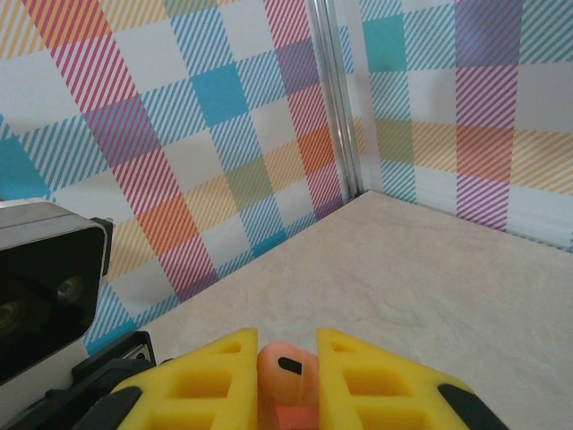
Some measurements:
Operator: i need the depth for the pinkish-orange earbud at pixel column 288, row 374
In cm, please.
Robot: About 8.2 centimeters from the camera.
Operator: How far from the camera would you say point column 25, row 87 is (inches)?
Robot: That's 18.1 inches.
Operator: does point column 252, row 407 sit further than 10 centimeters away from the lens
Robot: Nope
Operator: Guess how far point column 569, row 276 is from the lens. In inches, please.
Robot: Somewhere near 18.0 inches.
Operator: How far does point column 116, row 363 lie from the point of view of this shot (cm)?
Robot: 13.3 centimeters.
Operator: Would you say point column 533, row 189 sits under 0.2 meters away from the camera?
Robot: Nope
